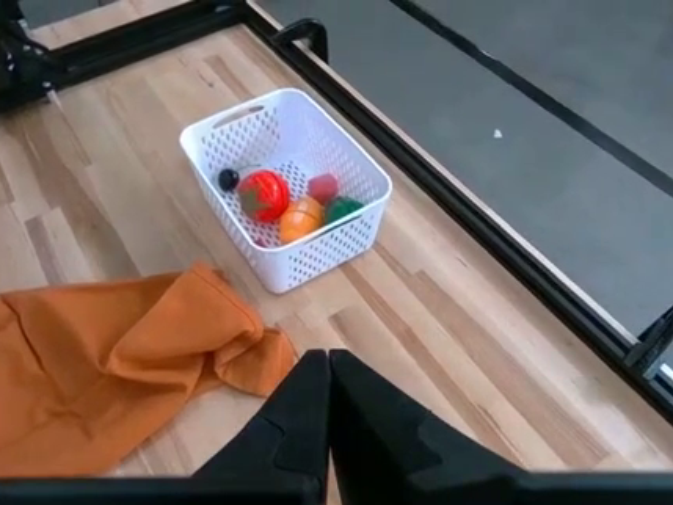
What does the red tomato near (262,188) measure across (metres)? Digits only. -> 0.050
